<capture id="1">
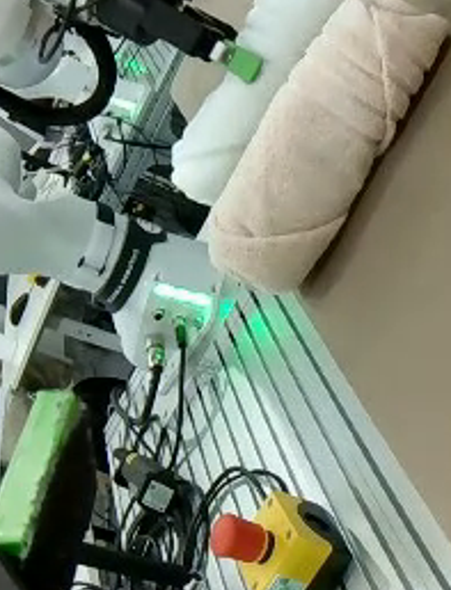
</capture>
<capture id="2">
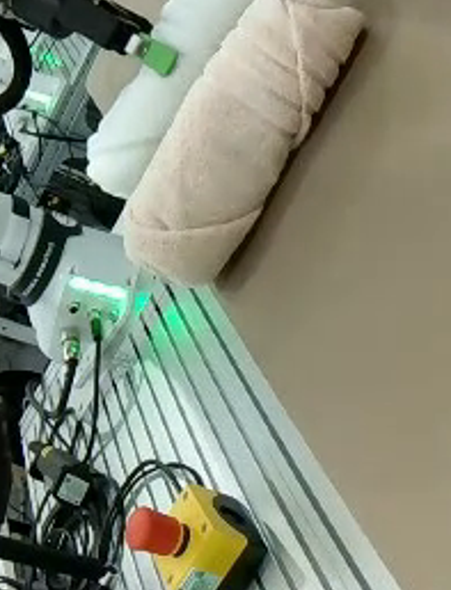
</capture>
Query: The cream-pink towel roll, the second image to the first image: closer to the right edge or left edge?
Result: Right edge.
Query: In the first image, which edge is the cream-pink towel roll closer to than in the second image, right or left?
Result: Right.
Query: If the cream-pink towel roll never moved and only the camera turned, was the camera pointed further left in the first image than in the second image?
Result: Yes.
